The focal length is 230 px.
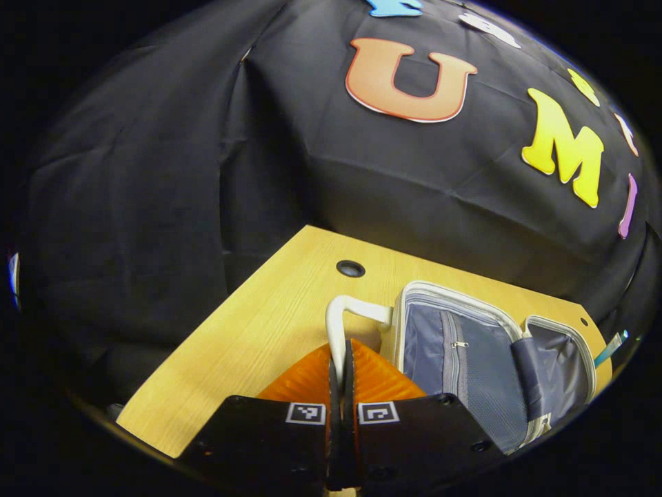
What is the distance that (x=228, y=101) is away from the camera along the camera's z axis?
299mm

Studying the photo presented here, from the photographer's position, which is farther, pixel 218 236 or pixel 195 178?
pixel 218 236

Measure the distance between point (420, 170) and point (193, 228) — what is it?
0.465 metres

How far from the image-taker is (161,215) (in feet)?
0.996

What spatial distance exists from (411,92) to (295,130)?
0.826 ft

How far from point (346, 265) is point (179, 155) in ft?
1.233

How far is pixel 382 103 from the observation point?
1.071 feet

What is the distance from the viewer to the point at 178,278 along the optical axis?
37.6 cm

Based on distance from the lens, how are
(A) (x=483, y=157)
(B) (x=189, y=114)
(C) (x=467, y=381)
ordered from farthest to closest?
(A) (x=483, y=157)
(B) (x=189, y=114)
(C) (x=467, y=381)

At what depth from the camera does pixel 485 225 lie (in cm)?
38.6

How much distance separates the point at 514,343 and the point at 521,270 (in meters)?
0.350

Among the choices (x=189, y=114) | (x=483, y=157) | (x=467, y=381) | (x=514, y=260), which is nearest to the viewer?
(x=467, y=381)

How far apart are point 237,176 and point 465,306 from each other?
480mm

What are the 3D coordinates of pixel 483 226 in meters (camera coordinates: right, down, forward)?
(0.329, -0.055, 0.389)

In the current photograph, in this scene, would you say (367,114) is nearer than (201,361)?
No

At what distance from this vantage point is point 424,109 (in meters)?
0.314

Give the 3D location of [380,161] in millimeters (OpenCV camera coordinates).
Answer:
(94, -192, 383)

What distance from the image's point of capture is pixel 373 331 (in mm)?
236

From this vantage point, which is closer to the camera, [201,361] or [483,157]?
[201,361]

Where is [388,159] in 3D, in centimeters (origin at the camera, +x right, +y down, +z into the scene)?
(10.9, -19.5, 37.9)

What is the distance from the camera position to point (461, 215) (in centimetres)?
39.3

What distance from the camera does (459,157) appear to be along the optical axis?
0.341 metres

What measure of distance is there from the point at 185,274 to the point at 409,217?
493 mm
